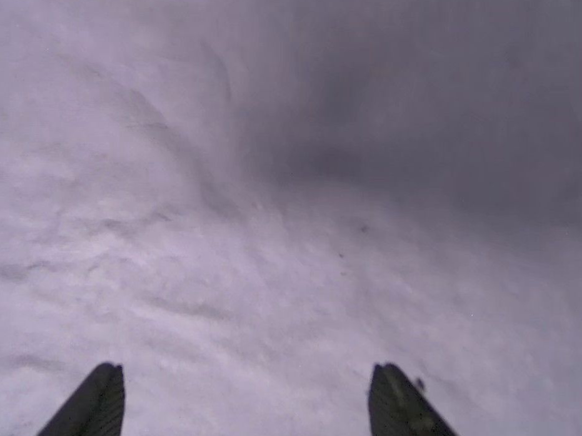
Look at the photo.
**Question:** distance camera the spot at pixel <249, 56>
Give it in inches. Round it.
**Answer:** 5 inches

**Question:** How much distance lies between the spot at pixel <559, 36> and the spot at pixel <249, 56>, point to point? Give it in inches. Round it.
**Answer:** 4 inches

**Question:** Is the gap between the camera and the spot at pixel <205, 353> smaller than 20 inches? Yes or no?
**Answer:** yes

